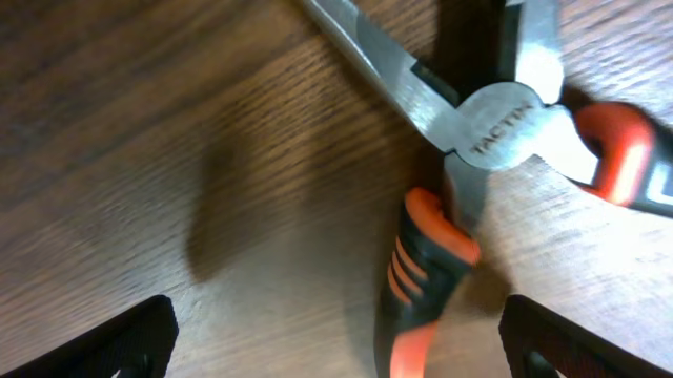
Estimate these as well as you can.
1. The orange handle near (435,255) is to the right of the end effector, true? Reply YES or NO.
YES
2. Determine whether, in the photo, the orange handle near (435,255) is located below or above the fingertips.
above
